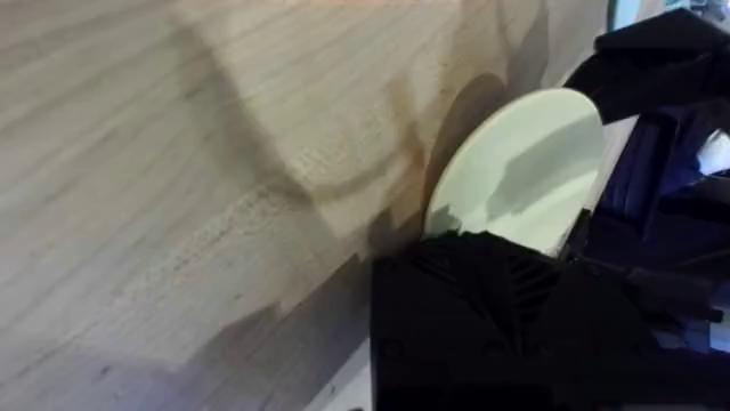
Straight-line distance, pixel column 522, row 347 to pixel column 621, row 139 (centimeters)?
68.3 centimeters

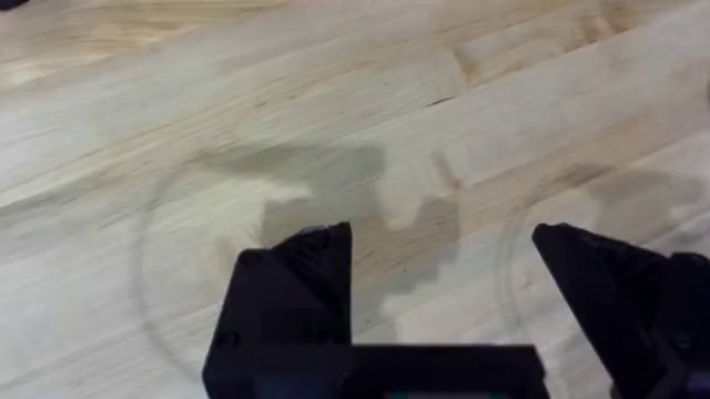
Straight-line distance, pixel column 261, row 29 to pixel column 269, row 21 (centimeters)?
1.1 centimeters

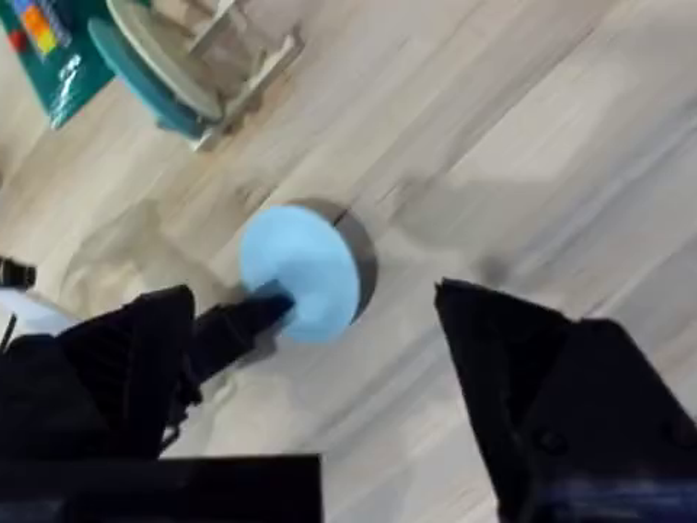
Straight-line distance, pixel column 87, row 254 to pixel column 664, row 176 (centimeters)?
49.1 centimeters

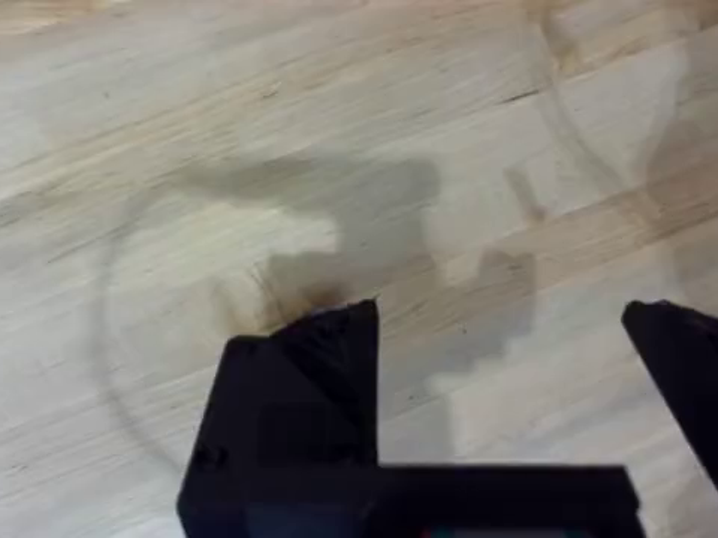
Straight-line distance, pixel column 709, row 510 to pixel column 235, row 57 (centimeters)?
49.1 centimeters

